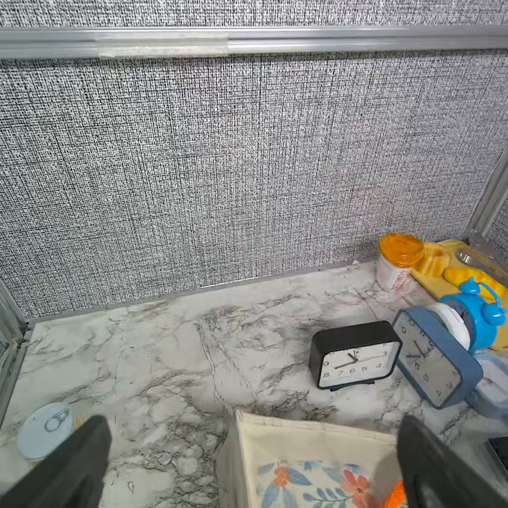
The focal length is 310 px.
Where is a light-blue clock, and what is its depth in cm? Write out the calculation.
Location: (438, 365)
Edge pixels: (407, 378), (452, 335)
Apparent size = √((452 − 407)² + (378 − 335)²) = 62 px
Real size ≈ 10.7 cm
Depth = focal length × real size ÷ apparent size = 310 × 10.7 ÷ 62 = 53.5 cm
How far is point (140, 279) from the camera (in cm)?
70.4
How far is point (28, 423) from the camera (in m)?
0.443
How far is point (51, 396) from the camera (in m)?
0.535
